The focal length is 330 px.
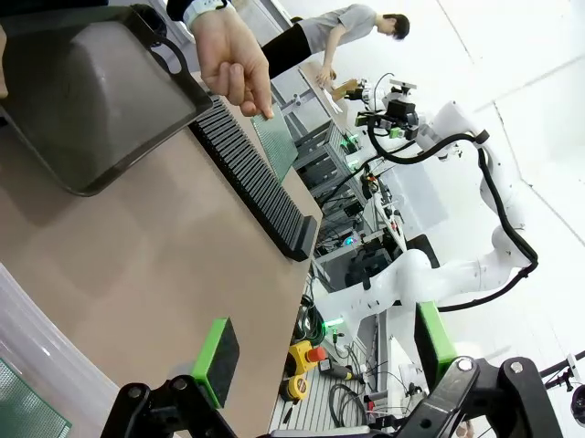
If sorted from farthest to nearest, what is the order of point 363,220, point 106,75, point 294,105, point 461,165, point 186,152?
1. point 461,165
2. point 363,220
3. point 294,105
4. point 186,152
5. point 106,75

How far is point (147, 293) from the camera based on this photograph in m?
0.41

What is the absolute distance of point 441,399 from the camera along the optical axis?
0.240ft

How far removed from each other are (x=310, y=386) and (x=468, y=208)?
12.057 ft

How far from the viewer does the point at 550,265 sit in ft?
8.02

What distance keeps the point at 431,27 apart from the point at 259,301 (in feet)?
12.74

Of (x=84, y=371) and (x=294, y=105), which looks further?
(x=294, y=105)

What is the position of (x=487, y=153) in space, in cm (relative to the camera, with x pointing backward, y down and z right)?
(-77.4, -18.9, 52.7)

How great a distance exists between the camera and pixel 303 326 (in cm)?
93.5

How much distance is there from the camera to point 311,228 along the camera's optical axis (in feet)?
2.93

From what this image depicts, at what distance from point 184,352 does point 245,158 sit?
0.51m

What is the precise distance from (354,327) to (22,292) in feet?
3.23

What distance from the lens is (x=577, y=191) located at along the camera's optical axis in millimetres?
2812

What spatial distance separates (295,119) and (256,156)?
3111mm

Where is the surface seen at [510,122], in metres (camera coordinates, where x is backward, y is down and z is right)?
(-3.498, -1.309, 2.820)

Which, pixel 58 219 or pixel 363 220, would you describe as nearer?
pixel 58 219

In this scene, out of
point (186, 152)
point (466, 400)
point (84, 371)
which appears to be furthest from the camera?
point (186, 152)

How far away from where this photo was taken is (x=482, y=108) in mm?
3505

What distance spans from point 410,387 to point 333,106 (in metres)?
1.96

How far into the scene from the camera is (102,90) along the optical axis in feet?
1.50

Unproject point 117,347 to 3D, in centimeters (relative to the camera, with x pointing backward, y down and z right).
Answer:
(-33.8, 14.7, -20.8)

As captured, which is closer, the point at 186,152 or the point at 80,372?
the point at 80,372

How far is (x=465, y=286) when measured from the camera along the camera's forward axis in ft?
2.82
